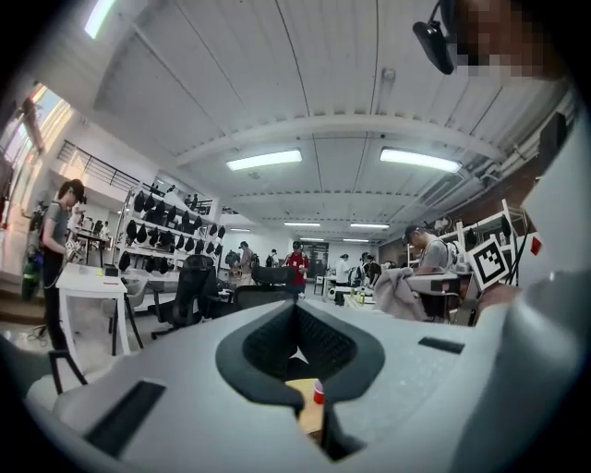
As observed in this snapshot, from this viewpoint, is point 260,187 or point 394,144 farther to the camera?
point 260,187

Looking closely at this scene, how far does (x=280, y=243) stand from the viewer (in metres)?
4.852

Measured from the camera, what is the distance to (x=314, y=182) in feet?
9.520

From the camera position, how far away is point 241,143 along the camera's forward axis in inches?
67.46

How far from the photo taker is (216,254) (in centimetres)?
289.8

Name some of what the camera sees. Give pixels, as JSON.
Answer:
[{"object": "pink cup", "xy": [317, 392]}]

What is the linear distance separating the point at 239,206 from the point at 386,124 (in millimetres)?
4150

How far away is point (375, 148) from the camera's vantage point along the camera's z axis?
172.5 centimetres

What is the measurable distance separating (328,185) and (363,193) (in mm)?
875

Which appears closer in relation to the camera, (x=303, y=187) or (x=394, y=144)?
(x=394, y=144)

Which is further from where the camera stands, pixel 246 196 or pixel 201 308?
pixel 246 196

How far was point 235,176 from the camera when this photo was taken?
2882mm

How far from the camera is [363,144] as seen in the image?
1715 millimetres

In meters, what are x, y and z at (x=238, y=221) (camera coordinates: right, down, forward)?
(-2.083, -0.432, 5.011)

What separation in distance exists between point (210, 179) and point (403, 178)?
4.262m

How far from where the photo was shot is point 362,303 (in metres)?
1.394

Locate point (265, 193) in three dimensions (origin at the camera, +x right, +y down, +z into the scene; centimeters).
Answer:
(-77.5, -105.7, 363.4)

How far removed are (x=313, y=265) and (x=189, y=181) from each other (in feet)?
15.554
